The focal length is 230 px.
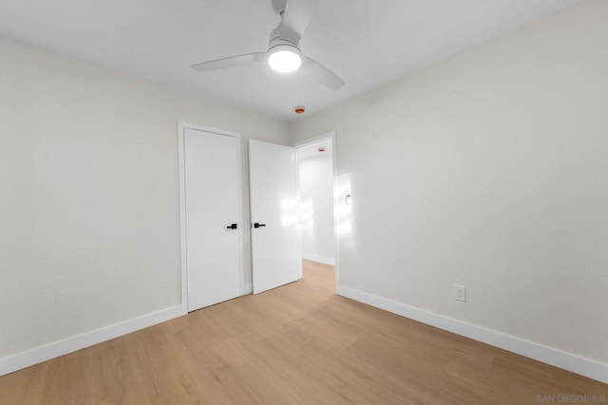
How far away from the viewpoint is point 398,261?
2.40m

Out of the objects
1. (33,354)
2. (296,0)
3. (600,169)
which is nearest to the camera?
(296,0)

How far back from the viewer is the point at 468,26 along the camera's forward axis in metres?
1.66

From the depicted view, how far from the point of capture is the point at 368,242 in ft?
8.71

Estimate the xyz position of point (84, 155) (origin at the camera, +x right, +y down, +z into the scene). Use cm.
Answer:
(-189, -41, 198)

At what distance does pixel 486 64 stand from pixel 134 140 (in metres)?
3.18

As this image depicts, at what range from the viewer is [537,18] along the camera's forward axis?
5.31ft

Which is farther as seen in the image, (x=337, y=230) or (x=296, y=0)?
(x=337, y=230)

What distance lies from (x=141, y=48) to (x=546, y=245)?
339 cm

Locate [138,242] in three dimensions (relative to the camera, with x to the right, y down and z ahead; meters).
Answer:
(-1.60, 0.39, 2.22)

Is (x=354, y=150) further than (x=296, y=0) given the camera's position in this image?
Yes

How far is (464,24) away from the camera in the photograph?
1.64 m

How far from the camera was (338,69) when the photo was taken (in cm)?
215

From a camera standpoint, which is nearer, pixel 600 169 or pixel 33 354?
pixel 600 169

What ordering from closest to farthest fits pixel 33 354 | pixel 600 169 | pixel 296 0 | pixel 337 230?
1. pixel 296 0
2. pixel 600 169
3. pixel 33 354
4. pixel 337 230

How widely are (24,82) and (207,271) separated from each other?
2.20m

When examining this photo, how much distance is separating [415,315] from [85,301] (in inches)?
118

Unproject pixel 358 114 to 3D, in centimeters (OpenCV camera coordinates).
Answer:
(64, -104, 271)

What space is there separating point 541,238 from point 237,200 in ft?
9.45

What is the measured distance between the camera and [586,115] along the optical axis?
1.49 m

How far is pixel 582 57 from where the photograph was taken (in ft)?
4.91

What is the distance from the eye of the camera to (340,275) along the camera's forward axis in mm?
2938

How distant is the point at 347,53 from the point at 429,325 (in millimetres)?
2561
